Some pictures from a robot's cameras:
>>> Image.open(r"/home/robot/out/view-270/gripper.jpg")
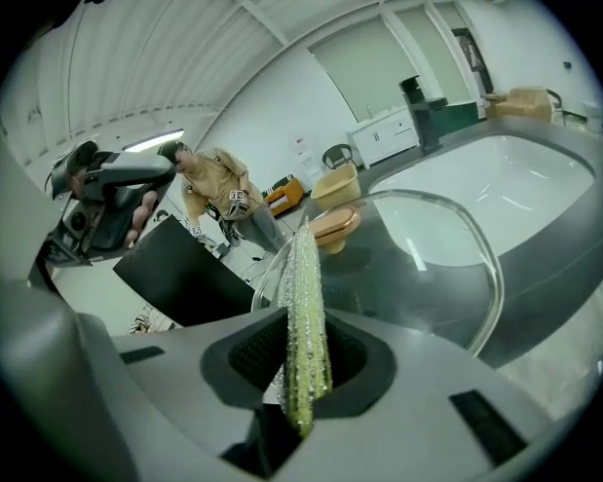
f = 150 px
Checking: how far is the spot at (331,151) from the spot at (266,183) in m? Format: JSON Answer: {"estimate_m": 1.68}
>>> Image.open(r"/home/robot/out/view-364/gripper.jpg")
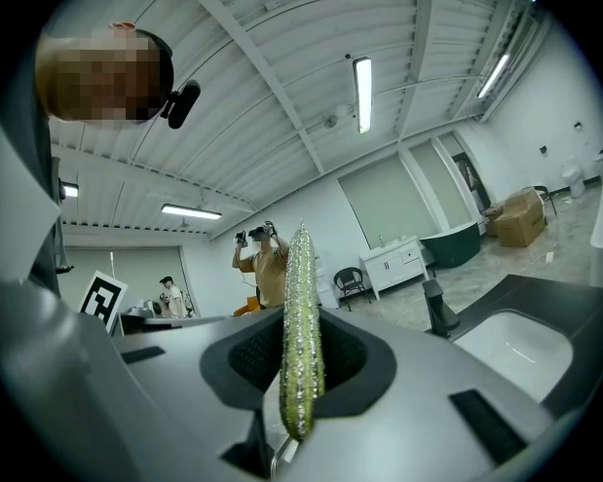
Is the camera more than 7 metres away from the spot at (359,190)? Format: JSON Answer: {"estimate": false}
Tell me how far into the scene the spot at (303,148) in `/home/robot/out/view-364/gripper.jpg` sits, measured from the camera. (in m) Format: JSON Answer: {"estimate_m": 2.26}
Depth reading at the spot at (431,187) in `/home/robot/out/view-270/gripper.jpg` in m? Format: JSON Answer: {"estimate_m": 0.21}
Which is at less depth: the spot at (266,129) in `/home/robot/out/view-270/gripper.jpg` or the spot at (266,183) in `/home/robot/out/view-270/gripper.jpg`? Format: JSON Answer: {"estimate": "spot at (266,129) in `/home/robot/out/view-270/gripper.jpg`"}
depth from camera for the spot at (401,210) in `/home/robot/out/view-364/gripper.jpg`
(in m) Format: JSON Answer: {"estimate_m": 2.68}
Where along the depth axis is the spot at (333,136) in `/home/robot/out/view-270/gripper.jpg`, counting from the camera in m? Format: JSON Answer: {"estimate_m": 2.35}
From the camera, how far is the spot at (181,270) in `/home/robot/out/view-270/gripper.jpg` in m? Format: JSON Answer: {"estimate_m": 0.53}
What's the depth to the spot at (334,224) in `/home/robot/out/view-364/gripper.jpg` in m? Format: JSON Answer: {"estimate_m": 3.07}
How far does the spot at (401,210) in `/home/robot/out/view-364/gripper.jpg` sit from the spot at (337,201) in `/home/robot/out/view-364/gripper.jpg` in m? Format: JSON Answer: {"estimate_m": 1.40}
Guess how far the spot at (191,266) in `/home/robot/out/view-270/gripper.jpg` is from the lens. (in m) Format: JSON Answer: {"estimate_m": 0.58}
